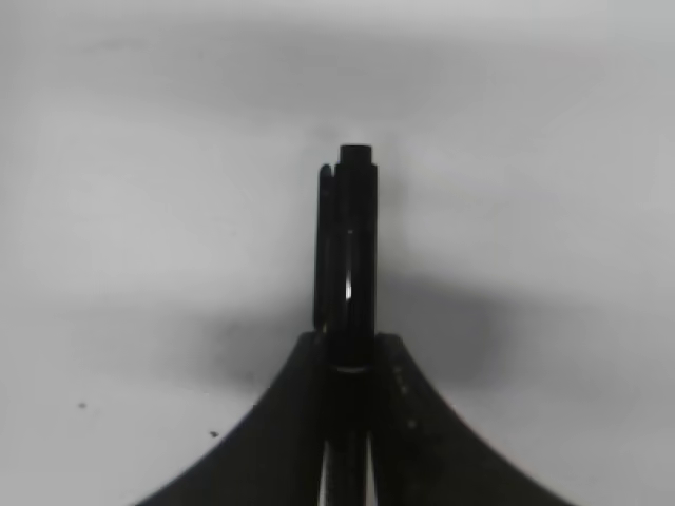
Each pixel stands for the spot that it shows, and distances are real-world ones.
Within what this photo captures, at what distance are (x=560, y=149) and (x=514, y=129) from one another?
1.5 cm

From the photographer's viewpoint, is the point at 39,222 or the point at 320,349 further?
the point at 39,222

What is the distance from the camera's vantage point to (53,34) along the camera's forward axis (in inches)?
6.28

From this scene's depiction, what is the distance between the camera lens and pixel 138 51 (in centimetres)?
16.0

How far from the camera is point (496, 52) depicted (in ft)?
0.518

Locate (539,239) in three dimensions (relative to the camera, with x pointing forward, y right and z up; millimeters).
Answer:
(160, 62, -2)

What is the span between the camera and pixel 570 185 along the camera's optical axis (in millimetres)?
159

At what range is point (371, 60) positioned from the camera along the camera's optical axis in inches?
6.25

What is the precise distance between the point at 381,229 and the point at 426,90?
0.146 feet

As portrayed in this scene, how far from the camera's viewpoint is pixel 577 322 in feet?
0.526

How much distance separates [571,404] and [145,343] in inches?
5.24

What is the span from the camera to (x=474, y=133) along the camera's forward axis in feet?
0.522

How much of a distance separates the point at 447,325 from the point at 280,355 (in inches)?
2.09

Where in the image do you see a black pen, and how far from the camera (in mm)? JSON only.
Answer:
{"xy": [348, 264], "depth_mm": 116}

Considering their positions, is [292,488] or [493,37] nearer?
[292,488]

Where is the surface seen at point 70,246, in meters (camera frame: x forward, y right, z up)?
(0.162, -0.083, -0.004)

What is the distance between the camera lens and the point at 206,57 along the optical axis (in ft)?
0.523

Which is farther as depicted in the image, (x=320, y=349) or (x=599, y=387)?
(x=599, y=387)
